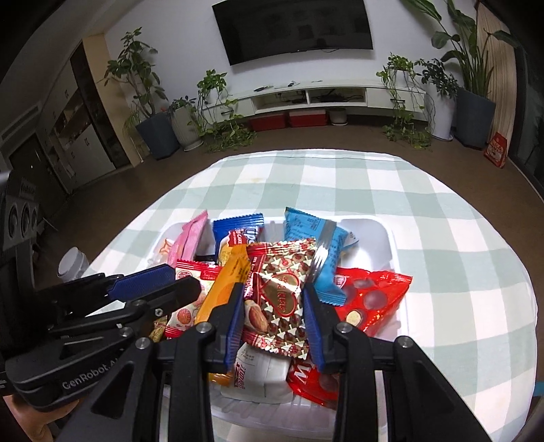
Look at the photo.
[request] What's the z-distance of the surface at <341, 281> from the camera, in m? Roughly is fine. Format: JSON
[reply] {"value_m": 0.16}
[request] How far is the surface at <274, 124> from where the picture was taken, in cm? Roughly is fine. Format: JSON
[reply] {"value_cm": 183}
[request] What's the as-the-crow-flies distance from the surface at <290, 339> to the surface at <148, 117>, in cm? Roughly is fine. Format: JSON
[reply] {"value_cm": 268}
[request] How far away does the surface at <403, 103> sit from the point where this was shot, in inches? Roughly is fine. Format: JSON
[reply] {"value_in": 46}
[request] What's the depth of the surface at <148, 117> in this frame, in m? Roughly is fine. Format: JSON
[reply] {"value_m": 1.83}
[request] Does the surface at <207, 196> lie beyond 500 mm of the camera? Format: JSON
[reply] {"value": false}
